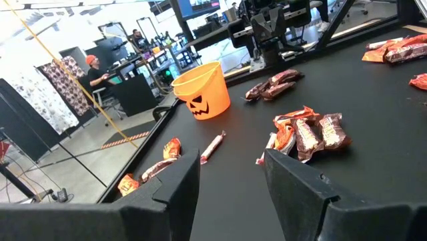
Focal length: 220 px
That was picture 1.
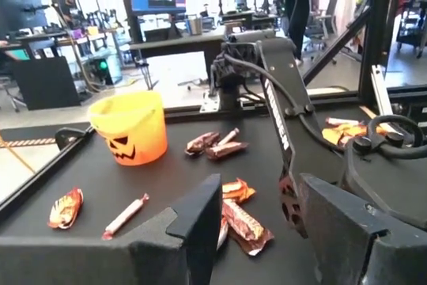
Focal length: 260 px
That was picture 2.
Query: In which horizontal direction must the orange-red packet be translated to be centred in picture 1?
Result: Right.
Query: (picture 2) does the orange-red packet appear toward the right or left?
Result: Left.
